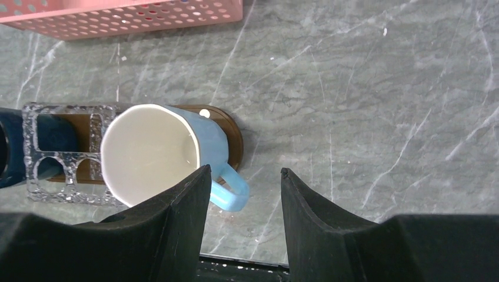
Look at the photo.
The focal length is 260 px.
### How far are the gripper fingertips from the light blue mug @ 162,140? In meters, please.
0.13 m

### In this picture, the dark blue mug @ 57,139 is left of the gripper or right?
left

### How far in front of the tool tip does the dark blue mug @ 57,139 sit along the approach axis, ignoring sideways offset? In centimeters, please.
10 cm

